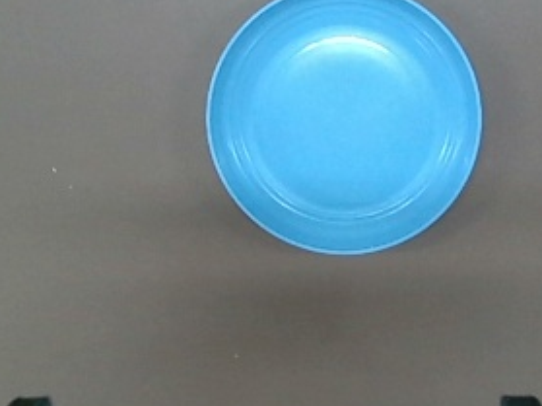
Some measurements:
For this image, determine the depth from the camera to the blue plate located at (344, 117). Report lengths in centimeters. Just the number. 55.5
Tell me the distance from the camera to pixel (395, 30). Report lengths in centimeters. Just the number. 53.4
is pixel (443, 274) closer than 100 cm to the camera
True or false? True
